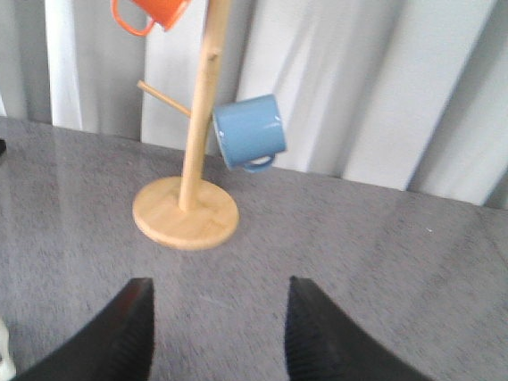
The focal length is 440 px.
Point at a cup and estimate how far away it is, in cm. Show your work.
Position in the image: (249, 129)
Endpoints: (219, 143), (282, 128)
Size in pixels = √((282 - 219)² + (143 - 128)²) = 65 px
Physical size ≈ 7.0 cm
Depth = focal length × physical size / size in pixels = 440 × 7.0 / 65 = 47.4 cm
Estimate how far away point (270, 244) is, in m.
0.542
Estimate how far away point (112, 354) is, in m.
0.076
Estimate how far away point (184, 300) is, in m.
0.454
